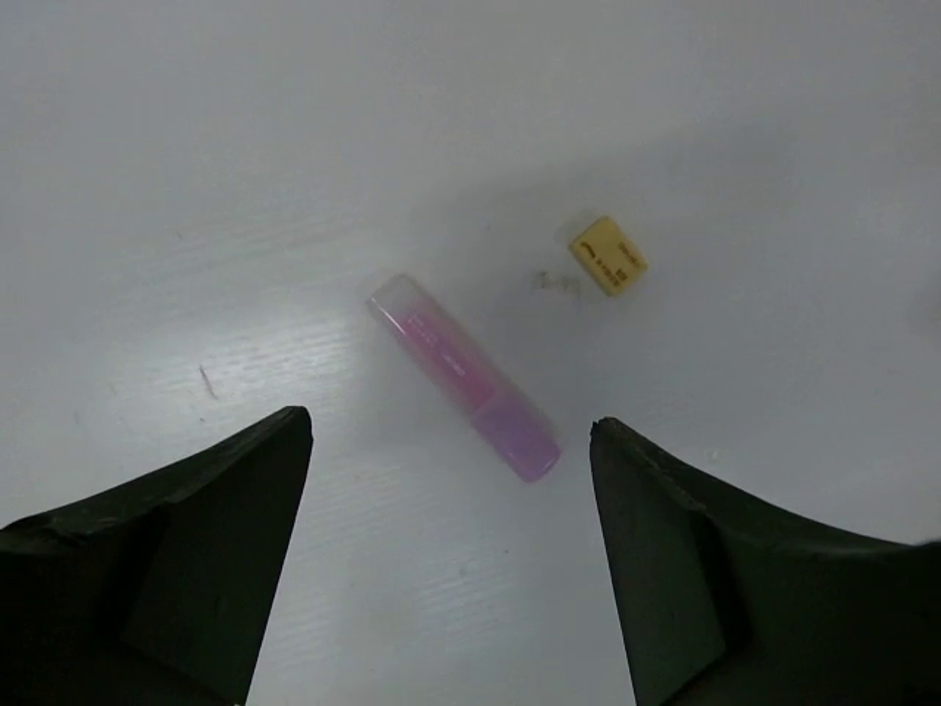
| gripper approach distance the tan eraser at (609, 255) | 13.1 cm |
| distance, fingertips to the pink marker at (463, 380) | 13.7 cm |
| fingertip-to-tan eraser at (609, 255) lateral offset | Right 7.1 cm |
